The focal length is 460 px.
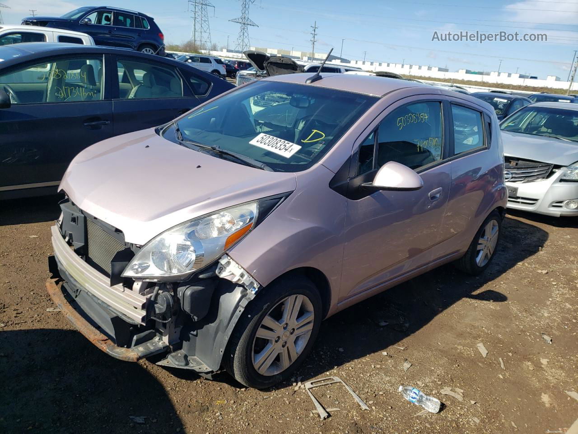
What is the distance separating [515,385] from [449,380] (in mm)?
471

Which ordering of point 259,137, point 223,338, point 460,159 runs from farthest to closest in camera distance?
1. point 460,159
2. point 259,137
3. point 223,338

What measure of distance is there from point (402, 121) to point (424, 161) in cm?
39

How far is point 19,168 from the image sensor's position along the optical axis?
4.51 metres

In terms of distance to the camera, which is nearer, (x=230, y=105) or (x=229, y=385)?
(x=229, y=385)

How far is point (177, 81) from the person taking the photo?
575 cm

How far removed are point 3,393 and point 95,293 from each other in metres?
0.72

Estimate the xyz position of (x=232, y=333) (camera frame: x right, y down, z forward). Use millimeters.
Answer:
(-303, 622, 2475)

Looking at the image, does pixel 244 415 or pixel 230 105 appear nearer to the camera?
pixel 244 415

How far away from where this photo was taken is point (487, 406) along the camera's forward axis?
2967 mm

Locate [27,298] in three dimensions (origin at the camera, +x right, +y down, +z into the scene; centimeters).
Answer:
(-193, 60, 342)

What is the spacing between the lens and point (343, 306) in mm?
3199

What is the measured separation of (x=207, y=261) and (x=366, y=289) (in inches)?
55.9

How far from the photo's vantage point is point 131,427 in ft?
7.94

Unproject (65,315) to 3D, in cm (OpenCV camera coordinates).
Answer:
(-127, 56, 263)

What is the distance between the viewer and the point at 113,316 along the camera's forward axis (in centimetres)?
241

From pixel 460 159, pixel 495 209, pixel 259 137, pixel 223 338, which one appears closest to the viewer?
pixel 223 338

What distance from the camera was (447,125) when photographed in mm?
3873

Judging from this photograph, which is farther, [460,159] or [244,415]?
[460,159]

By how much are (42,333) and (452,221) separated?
324cm

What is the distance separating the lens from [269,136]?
10.7 feet

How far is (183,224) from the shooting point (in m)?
2.37

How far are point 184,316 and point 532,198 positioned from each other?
5999mm
